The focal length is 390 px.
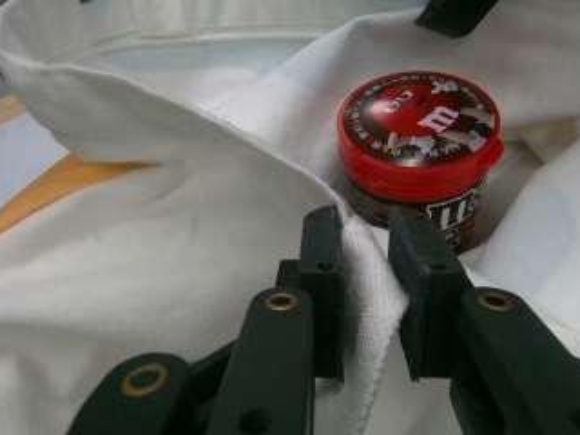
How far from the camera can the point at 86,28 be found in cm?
18.1

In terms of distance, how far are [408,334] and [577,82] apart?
16.4 centimetres

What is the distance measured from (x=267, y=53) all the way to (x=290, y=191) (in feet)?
0.37

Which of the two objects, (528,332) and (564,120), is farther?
(564,120)

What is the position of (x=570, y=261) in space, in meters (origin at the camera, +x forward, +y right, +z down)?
(0.137, 0.104, 0.017)

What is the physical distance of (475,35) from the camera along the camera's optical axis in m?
0.17

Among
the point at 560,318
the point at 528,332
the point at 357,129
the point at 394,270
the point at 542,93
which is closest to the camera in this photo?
the point at 528,332

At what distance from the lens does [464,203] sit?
0.15 metres

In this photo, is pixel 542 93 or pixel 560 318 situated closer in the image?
pixel 560 318

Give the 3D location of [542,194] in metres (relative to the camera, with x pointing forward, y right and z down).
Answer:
(0.148, 0.100, -0.009)

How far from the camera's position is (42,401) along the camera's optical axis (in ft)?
0.49

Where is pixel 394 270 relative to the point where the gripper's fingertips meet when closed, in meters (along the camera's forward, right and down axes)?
(-0.020, 0.006, 0.005)

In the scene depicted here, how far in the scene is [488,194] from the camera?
208mm

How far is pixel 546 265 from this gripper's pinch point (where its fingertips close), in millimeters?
80

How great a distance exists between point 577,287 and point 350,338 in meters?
0.10

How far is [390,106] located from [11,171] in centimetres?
28.8

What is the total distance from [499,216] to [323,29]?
13.3 cm

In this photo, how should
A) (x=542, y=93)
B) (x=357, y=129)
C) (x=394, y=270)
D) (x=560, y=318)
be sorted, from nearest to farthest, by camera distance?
(x=394, y=270), (x=560, y=318), (x=357, y=129), (x=542, y=93)

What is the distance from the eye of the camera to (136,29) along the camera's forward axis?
7.62 inches

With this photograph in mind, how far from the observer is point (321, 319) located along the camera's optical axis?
0.08m

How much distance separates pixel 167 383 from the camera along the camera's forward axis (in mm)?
58

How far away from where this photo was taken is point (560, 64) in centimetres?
17.0

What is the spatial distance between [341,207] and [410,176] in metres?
0.04

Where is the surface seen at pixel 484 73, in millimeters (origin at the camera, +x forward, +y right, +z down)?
(182, 94, -70)

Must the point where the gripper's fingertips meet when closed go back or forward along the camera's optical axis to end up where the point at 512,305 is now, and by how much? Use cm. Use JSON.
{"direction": "back", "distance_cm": 4.6}

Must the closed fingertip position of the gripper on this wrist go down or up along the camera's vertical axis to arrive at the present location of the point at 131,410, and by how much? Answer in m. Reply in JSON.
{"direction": "down", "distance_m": 0.018}

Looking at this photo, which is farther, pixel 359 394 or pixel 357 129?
pixel 357 129
